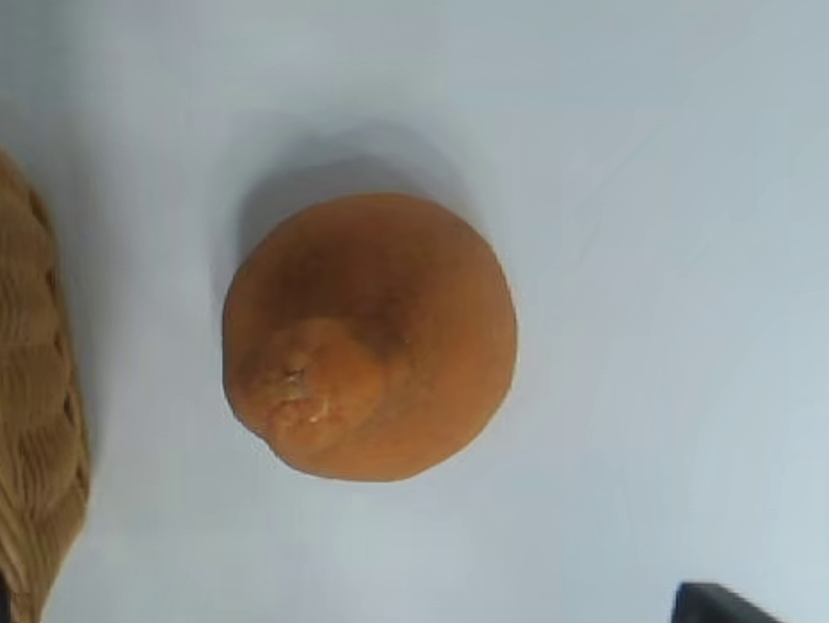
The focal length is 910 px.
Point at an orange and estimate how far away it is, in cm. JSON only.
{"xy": [370, 335], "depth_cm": 22.2}
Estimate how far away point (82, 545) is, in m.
0.325
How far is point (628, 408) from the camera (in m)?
0.276
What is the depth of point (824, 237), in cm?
25.6
